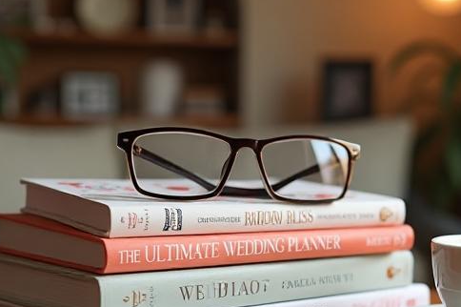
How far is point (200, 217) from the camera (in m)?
0.818
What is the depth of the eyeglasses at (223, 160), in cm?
90.4
